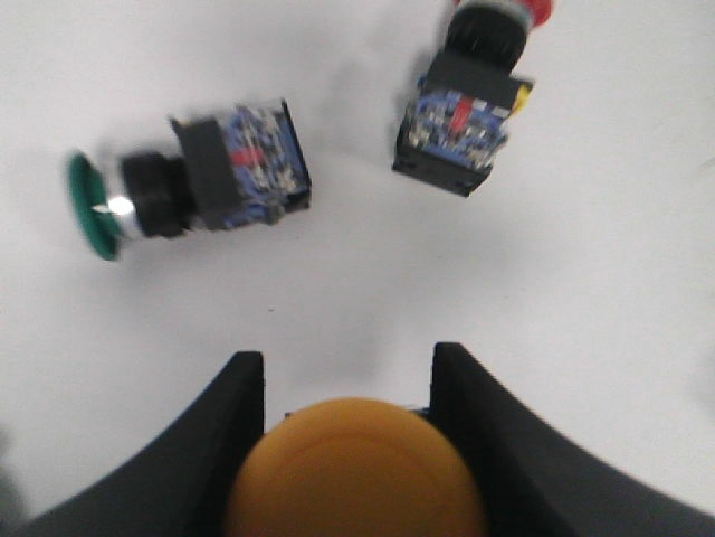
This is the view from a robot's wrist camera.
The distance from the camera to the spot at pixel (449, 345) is 115 millimeters.
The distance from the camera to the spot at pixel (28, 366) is 201 millimeters.
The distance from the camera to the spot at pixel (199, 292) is 209 millimeters.
